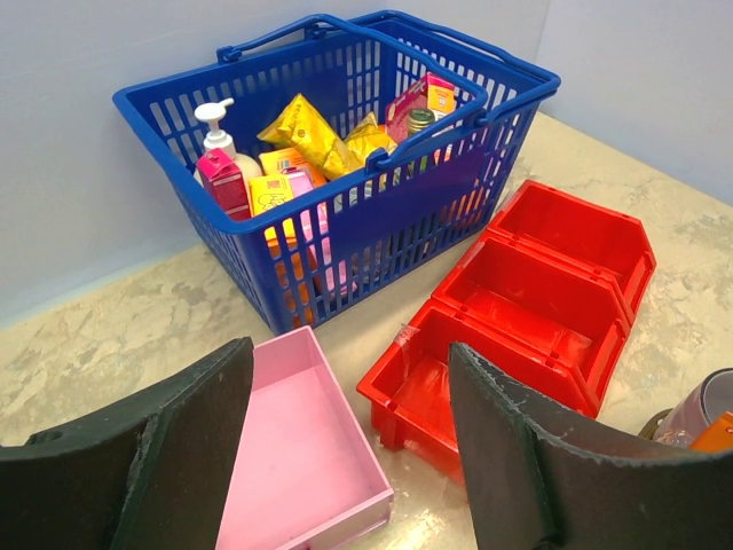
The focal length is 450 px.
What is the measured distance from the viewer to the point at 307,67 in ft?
1.86

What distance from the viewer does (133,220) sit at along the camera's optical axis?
1.807ft

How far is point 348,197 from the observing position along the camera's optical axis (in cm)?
38.2

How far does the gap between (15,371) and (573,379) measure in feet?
1.81

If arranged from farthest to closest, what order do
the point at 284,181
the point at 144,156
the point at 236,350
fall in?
the point at 144,156
the point at 284,181
the point at 236,350

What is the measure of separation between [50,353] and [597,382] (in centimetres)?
56.2

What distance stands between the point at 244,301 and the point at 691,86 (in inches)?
28.24

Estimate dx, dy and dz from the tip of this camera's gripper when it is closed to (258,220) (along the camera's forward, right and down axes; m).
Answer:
(0.179, -0.077, -0.067)

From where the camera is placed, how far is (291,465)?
15.50 inches

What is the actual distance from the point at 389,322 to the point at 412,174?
0.562ft

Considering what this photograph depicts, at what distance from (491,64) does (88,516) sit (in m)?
0.56

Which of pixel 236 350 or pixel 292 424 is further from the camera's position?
pixel 292 424

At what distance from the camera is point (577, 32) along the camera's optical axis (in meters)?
0.77

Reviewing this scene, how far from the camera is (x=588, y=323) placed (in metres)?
0.48

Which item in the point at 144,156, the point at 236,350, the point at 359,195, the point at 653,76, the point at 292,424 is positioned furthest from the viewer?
the point at 653,76

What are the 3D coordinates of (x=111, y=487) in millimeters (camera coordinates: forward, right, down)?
(67, -40, 32)

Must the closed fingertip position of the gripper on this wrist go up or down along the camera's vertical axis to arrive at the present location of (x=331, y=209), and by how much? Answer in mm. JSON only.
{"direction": "up", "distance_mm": 83}

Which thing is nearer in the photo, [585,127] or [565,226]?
[565,226]

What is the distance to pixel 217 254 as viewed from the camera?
534 mm

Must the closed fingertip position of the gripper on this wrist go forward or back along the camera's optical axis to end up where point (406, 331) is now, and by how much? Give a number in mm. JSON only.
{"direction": "forward", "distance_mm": 253}

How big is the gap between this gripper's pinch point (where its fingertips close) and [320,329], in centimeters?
35.7

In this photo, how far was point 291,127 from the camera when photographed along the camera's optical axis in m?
0.50

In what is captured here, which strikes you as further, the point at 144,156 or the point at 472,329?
the point at 144,156

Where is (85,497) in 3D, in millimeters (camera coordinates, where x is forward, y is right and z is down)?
(61, -40, 30)

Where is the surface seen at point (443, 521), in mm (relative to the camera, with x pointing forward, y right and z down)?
(367, 58, 202)

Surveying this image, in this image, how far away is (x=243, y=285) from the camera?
46.9 centimetres

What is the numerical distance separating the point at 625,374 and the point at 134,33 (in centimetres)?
61.3
